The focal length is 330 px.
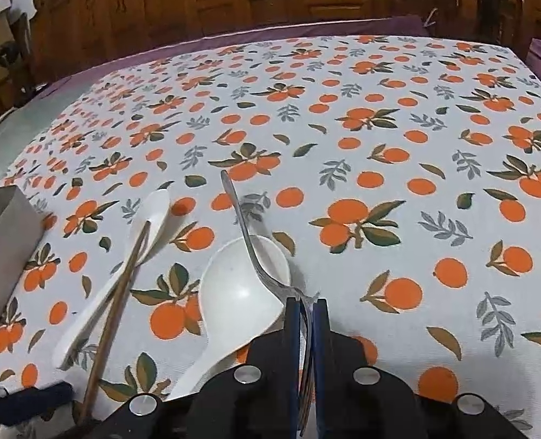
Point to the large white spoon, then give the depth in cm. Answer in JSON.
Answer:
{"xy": [243, 282], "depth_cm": 18.4}

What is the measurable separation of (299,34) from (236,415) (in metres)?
1.059

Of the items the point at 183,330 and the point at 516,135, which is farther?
the point at 516,135

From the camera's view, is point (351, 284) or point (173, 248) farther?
point (173, 248)

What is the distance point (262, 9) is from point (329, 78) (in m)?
0.905

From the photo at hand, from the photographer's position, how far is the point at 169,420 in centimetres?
6.8

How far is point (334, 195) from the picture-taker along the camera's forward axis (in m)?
0.237

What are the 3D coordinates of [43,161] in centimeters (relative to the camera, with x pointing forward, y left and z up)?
(42.4, 35.4, 9.0)

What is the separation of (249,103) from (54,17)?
1798 millimetres

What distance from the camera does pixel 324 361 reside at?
8.6cm

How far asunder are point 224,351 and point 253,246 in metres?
0.065

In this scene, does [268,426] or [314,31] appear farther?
[314,31]

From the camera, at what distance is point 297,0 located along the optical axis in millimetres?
1000

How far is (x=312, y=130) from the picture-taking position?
0.302m

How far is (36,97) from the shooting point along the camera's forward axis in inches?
53.60

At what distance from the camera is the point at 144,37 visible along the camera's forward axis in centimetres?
124.5

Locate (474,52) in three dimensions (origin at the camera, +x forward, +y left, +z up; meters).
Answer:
(0.403, -0.310, 0.267)

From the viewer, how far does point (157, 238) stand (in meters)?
0.240
